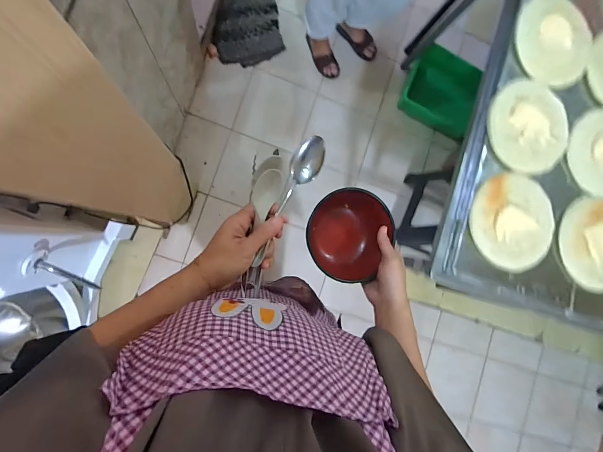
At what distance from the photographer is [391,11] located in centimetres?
104.0

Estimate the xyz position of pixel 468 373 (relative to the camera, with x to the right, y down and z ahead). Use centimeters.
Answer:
(82.0, 72.6, 155.9)

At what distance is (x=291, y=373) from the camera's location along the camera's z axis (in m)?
0.22

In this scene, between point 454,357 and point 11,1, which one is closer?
point 11,1

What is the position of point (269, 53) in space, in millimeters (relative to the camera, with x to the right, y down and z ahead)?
(-145, -773, 1403)

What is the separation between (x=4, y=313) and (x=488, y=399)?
2.09 meters

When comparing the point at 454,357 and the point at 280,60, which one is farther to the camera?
the point at 454,357

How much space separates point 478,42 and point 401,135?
1.706ft

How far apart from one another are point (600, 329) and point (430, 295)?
777mm

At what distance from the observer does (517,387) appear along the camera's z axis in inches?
63.17

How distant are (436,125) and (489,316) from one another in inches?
38.05

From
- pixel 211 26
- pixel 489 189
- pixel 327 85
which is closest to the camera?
pixel 489 189

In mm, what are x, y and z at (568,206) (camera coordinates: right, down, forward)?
(601, -44, 719)

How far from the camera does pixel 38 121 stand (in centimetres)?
29.7

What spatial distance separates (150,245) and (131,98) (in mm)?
603

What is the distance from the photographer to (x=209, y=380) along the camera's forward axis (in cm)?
18.6

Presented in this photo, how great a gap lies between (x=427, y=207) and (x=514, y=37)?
699mm

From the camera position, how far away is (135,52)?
2.398 ft

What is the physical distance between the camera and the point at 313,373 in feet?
0.74

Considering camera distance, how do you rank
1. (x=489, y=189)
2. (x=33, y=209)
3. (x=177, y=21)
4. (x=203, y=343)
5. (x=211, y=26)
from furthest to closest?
1. (x=211, y=26)
2. (x=177, y=21)
3. (x=33, y=209)
4. (x=489, y=189)
5. (x=203, y=343)

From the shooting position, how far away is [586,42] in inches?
30.00

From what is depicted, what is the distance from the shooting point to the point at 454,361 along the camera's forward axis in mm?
1558

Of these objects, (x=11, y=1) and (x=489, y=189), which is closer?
(x=11, y=1)
